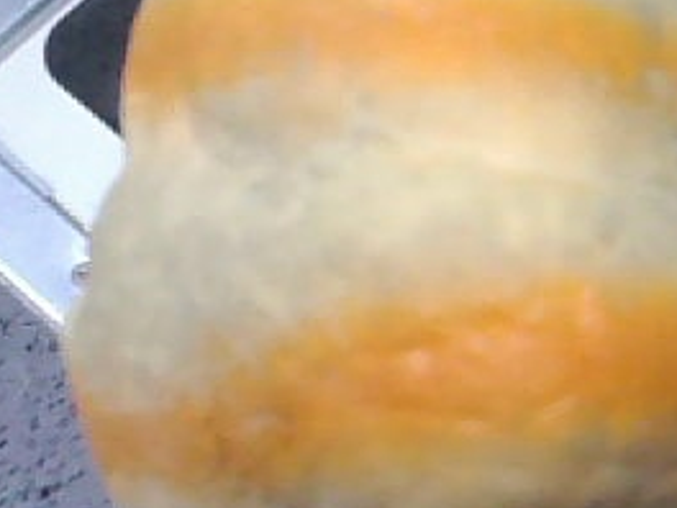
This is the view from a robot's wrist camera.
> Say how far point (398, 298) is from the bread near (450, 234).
0.6 centimeters.
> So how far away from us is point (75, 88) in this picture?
30.0 centimeters.
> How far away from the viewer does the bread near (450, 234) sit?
9.1 centimeters.
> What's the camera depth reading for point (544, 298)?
9.0 centimeters.
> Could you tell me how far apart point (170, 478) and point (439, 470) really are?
2.2 centimeters.
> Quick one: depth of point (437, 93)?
9.4 centimeters.
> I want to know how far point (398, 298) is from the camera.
9.0 centimeters.
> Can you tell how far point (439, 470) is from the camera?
8.9 centimeters.
